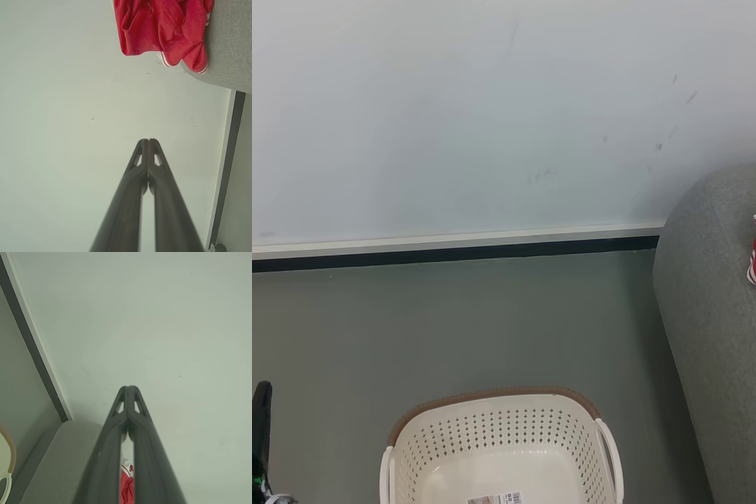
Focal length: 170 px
Prompt: What's nearer the camera in this picture, point (x=223, y=56) or point (x=100, y=16)?
Response: Looks like point (x=223, y=56).

Prompt: What's the distance from my viewpoint to point (x=19, y=77)?
Response: I'd estimate 61.7 cm.

Prompt: Please tell me the depth of point (x=1, y=190) as seen from the camera.
Response: About 78.2 cm.

Prompt: distance from camera to point (x=155, y=77)?
Response: Approximately 60.2 cm.

